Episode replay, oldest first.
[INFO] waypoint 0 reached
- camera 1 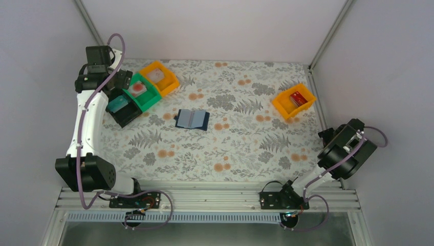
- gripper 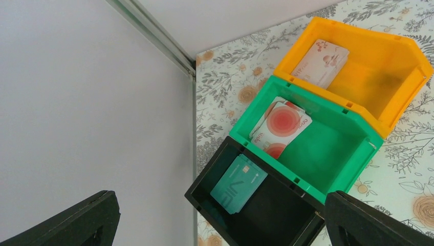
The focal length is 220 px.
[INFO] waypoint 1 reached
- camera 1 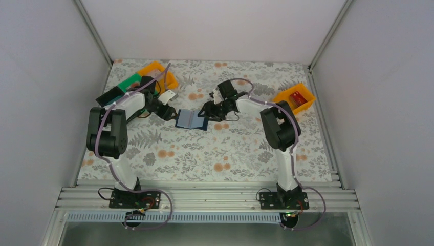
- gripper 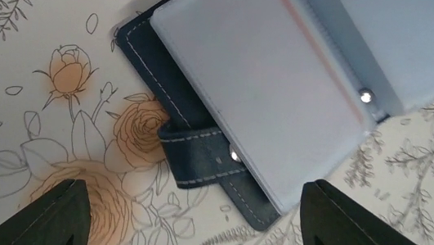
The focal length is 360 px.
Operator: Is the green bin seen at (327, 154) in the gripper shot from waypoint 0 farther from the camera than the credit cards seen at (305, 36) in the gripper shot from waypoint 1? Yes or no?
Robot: yes
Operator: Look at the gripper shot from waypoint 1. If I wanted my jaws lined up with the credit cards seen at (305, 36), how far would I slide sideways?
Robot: 4.6 centimetres right
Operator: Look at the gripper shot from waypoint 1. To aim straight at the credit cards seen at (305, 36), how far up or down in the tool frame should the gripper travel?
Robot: 2.1 centimetres up
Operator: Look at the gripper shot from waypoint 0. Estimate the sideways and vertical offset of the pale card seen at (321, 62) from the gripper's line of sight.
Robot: 16.6 centimetres right, 0.7 centimetres up
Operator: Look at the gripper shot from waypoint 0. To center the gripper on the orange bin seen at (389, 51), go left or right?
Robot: right
